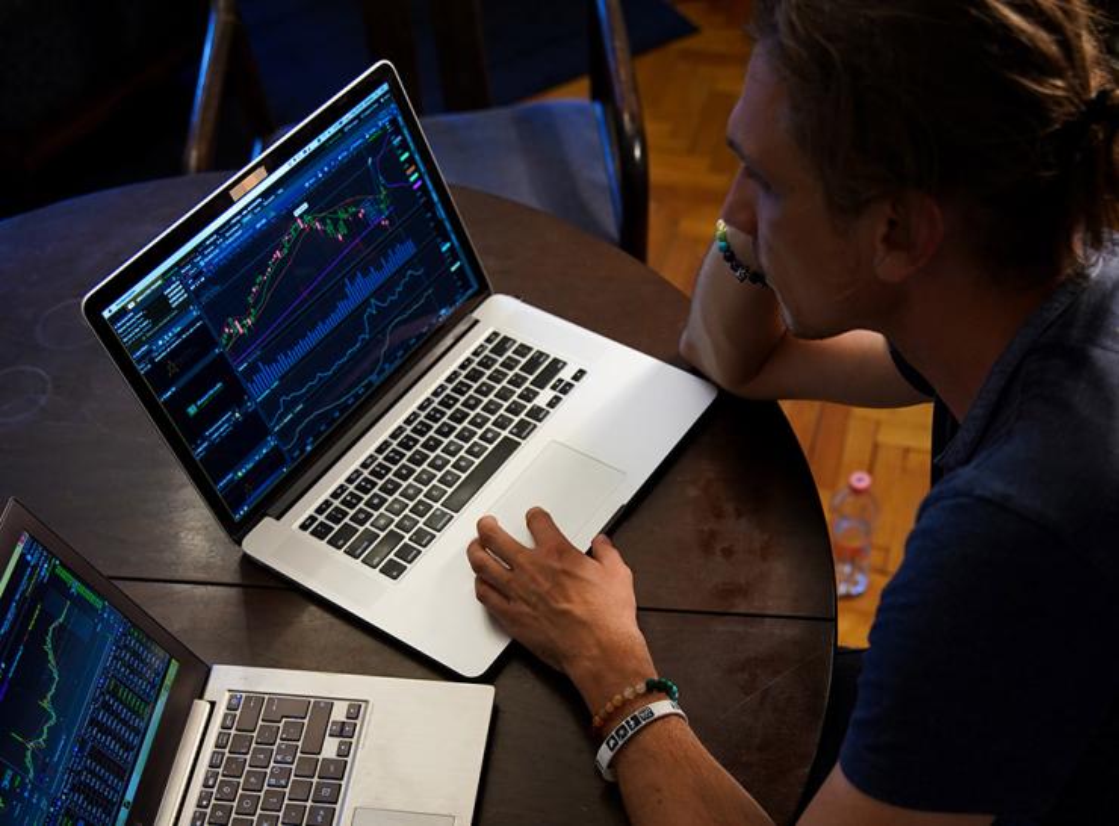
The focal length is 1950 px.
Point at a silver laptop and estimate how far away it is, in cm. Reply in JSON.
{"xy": [378, 375], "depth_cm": 182.3}
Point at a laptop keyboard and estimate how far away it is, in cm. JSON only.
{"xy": [442, 456], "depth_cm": 178.0}
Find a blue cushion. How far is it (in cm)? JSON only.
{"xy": [533, 158], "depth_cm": 242.9}
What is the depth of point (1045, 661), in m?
1.402
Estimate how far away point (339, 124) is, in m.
1.736
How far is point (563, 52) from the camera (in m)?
3.528
